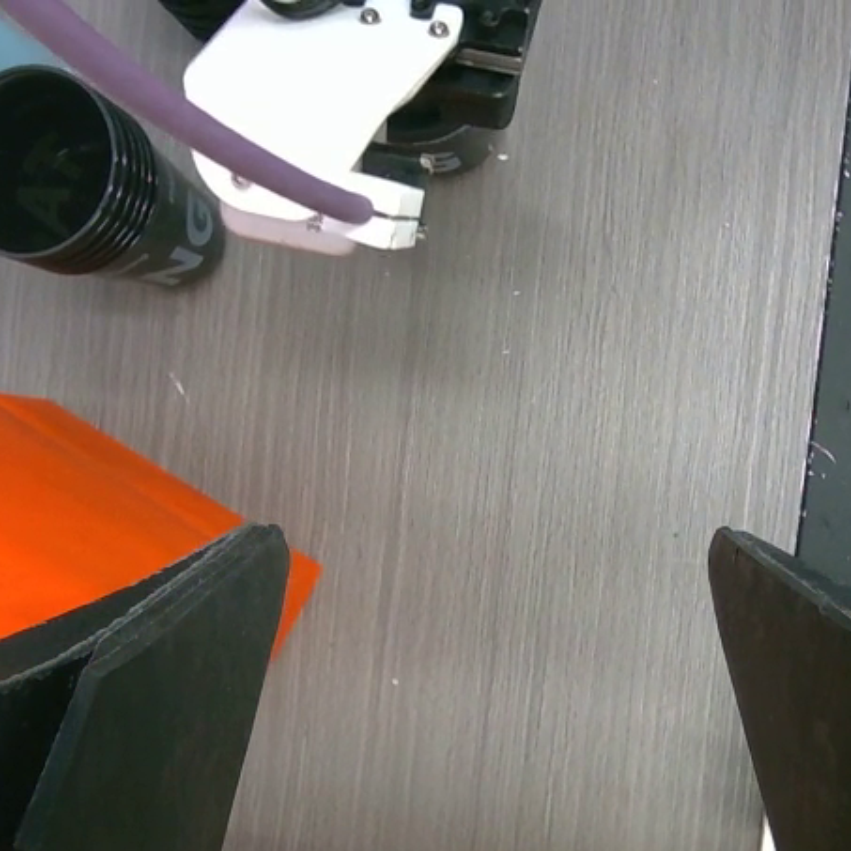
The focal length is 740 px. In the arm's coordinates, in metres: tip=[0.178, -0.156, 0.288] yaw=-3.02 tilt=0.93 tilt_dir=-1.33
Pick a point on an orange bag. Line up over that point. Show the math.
Orange bag: pixel (42, 517)
Going straight down, the gripper lands at: (573, 506)
Gap right in the image: about -0.199 m
Gap up in the image: about -0.002 m
Image right, in the arm's axes = (cos(yaw), sin(yaw)) = (cos(-3.02), sin(-3.02)) = (-0.993, -0.121)
Image up, in the arm's axes = (-sin(yaw), cos(yaw)) = (0.121, -0.993)
Move = gap right * image right + gap up * image up = -0.199 * (-0.993, -0.121) + (-0.002) * (0.121, -0.993) = (0.197, 0.026) m
Goal = tip + move = (0.178, -0.156) + (0.197, 0.026) = (0.375, -0.130) m
Distance to move = sqrt(0.197^2 + 0.026^2) = 0.199 m
Lined up already (within 0.02 m)? 0.199 >= 0.02, so no
